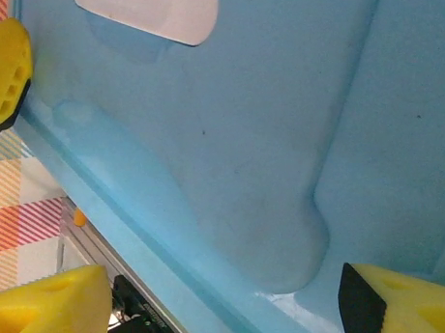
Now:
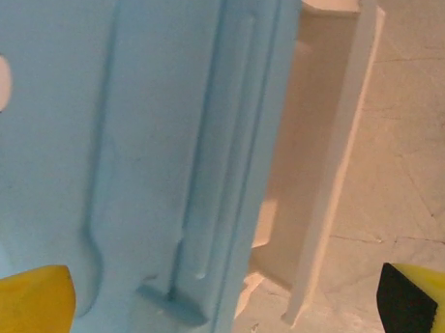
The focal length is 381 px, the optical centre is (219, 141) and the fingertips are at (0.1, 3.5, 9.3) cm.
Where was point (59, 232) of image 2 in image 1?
[268, 191]
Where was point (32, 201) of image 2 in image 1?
[232, 152]
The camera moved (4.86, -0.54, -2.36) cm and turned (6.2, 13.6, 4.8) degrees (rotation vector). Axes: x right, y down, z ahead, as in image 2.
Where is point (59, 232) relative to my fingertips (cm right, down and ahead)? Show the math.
Same point in image 1: (268, 191)
Lens distortion: small
With the camera's turn undone = (268, 191) rotated by (-6.2, -13.6, -4.8) degrees = (183, 233)
Shift in x = 183 - 59 = 124 px
Pixels from centre = 183 - 219 = -36 px
Depth = (focal length · move right - pixels from centre · move ahead) / shift = (381 · 4.86 - (-36) · (-2.36)) / 124 = (1851.66 - 84.96) / 124 = 1766.7 / 124 = 14.2 cm
Right of the camera = (x - centre x) · depth / focal length = (59 - 219) · 14.2 / 381 = -6.0 cm
Down from the camera = (y - centre y) · depth / focal length = (232 - 141) · 14.2 / 381 = 3.4 cm
Offset = (right, down, depth) - fingertips = (-6.0, 3.4, 14.2) - (0.1, 3.5, 9.3) = (-6.1, -0.1, 4.9) cm
Would the fingertips close on that exact spot? no
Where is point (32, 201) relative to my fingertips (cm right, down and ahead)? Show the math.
Same point in image 1: (232, 152)
Lens distortion: small
With the camera's turn undone = (232, 152) rotated by (-6.2, -13.6, -4.8) degrees = (143, 197)
Shift in x = 143 - 32 = 111 px
Pixels from centre = 143 - 219 = -76 px
Depth = (focal length · move right - pixels from centre · move ahead) / shift = (381 · 4.86 - (-76) · (-2.36)) / 111 = (1851.66 - 179.36) / 111 = 1672.3 / 111 = 15.1 cm
Right of the camera = (x - centre x) · depth / focal length = (32 - 219) · 15.1 / 381 = -7.4 cm
Down from the camera = (y - centre y) · depth / focal length = (201 - 141) · 15.1 / 381 = 2.4 cm
Offset = (right, down, depth) - fingertips = (-7.4, 2.4, 15.1) - (0.1, 3.5, 9.3) = (-7.5, -1.1, 5.8) cm
Would the fingertips close on that exact spot? no
